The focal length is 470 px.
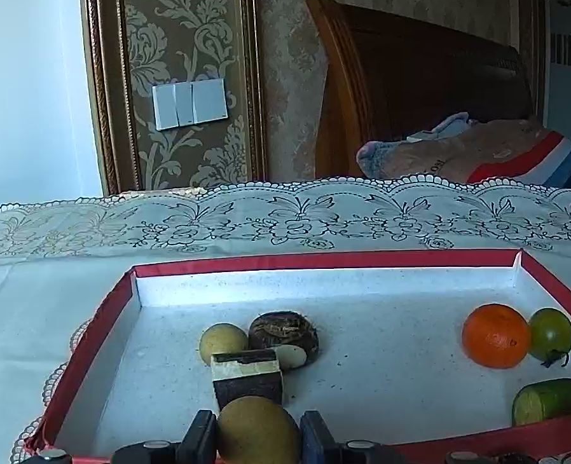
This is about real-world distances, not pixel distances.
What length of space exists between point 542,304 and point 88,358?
324mm

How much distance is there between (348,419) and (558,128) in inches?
148.46

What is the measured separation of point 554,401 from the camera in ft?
0.648

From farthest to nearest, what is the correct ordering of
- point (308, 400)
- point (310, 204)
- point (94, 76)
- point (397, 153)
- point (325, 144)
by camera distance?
1. point (325, 144)
2. point (397, 153)
3. point (94, 76)
4. point (310, 204)
5. point (308, 400)

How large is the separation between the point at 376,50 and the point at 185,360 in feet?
4.028

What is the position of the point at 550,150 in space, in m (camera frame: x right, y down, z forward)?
(0.998, -0.343, 1.596)

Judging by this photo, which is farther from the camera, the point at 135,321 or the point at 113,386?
the point at 135,321

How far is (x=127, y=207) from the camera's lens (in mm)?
594

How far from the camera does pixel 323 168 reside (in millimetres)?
1325

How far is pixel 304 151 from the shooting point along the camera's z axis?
1.314 meters

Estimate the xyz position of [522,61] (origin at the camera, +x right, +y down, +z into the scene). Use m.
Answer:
(1.431, -1.082, 2.514)

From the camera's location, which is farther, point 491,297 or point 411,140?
point 411,140

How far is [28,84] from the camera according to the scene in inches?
29.17

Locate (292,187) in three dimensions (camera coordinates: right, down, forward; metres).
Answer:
(0.009, -0.058, 0.613)

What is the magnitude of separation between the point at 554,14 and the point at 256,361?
3.883 metres

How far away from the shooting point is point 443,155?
117.2 centimetres

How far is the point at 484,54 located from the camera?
1976 millimetres

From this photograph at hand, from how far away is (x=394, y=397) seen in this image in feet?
0.832

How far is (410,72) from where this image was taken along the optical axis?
1.438 metres

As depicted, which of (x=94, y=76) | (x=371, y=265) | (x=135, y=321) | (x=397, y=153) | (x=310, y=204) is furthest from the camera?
(x=397, y=153)

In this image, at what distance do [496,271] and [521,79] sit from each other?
8.214 ft

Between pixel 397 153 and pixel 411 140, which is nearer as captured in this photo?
pixel 397 153

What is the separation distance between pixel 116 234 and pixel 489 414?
0.420 meters
